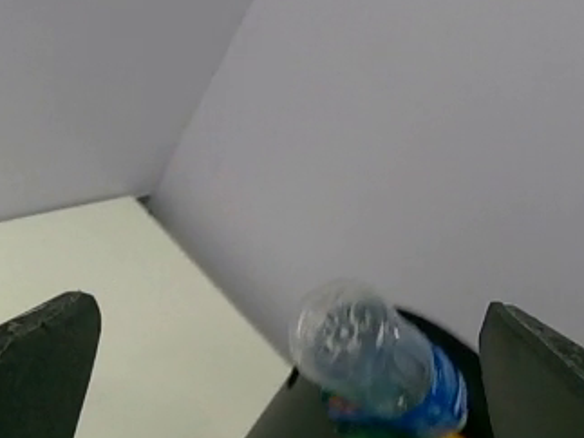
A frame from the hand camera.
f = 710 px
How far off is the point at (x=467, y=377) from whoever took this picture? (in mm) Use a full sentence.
From where the picture was taken, the point at (x=467, y=377) is about 530 mm away.

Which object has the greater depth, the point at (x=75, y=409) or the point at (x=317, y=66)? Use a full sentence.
Of the point at (x=75, y=409) and the point at (x=317, y=66), the more remote from the camera is the point at (x=317, y=66).

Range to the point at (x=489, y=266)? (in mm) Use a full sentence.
The point at (x=489, y=266) has a depth from the camera of 700 mm.

